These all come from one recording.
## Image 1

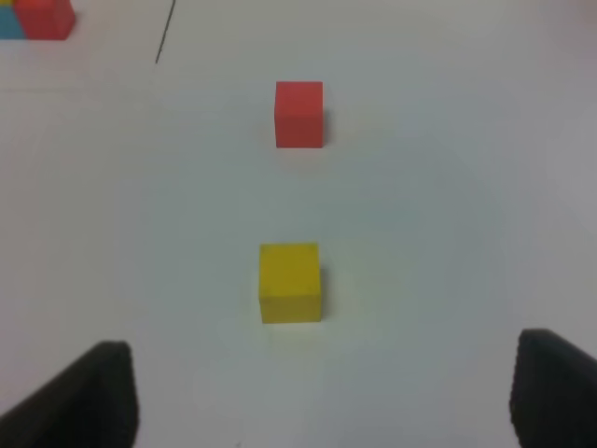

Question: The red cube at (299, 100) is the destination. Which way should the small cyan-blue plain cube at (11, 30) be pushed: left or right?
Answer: right

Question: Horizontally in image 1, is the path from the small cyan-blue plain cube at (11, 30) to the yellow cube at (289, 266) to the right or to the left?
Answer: right

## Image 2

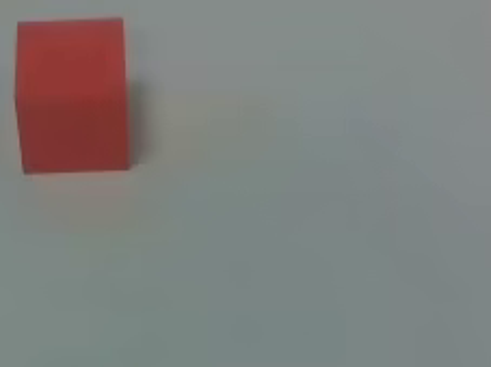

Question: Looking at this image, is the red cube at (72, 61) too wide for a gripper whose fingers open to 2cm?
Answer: yes

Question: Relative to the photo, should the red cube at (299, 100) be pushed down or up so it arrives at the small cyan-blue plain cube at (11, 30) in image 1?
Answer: up

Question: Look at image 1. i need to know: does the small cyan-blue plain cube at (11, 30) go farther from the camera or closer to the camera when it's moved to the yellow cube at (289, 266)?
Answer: closer

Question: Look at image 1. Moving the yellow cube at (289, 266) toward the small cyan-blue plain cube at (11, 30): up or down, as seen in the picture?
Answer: up

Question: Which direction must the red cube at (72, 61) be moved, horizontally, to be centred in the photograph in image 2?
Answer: right

